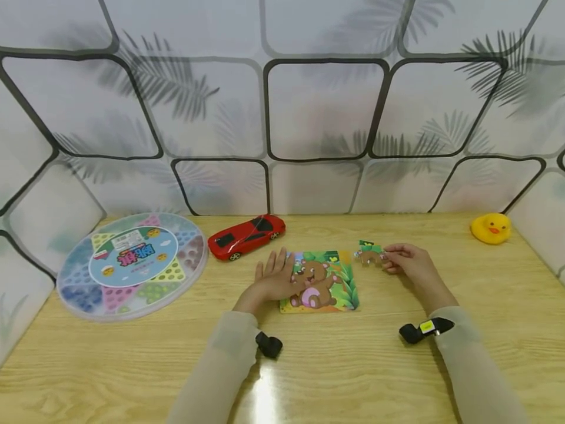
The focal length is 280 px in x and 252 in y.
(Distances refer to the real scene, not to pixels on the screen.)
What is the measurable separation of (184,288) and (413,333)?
40.6 centimetres

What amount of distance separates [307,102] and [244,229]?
1.014 feet

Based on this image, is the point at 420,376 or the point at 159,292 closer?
the point at 420,376

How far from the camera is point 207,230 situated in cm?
65.3

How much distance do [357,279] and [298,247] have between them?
14.1 centimetres

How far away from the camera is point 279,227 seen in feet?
2.04

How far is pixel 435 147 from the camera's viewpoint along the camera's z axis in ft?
1.79

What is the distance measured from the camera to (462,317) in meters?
0.42

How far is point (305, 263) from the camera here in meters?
0.58

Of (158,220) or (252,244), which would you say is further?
(158,220)

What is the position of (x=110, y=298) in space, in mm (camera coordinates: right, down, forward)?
(-304, 171, 510)

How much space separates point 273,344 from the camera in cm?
44.6

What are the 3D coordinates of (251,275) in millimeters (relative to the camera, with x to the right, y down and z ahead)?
(-64, 142, 573)

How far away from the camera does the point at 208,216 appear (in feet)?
2.25

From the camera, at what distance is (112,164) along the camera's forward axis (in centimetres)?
55.7

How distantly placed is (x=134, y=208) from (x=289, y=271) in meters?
0.40

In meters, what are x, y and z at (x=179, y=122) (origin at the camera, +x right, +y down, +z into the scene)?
(-0.177, -0.170, 0.489)

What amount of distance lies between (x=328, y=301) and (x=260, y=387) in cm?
18.6

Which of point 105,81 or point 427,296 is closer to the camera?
point 105,81

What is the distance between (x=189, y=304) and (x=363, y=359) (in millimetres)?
311

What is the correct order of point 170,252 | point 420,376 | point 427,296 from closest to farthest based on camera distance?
point 420,376 < point 427,296 < point 170,252

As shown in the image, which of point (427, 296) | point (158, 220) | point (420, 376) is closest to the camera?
point (420, 376)

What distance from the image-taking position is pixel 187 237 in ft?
2.03
